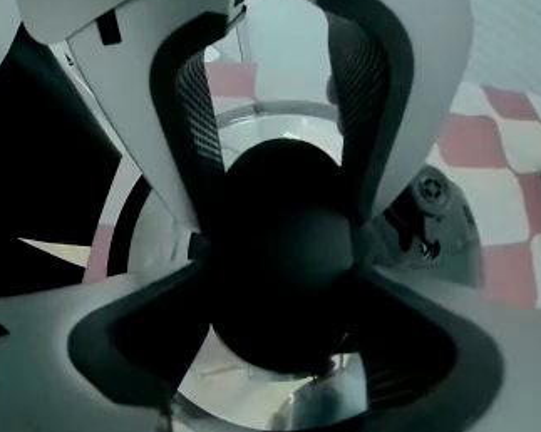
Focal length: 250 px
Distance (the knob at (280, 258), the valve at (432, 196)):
9.0 cm
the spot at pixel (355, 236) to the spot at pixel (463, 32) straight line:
7.9 cm
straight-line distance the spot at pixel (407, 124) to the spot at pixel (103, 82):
11.3 cm
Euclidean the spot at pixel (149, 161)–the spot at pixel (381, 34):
9.8 cm
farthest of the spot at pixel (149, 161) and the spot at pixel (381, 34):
The spot at pixel (149, 161)
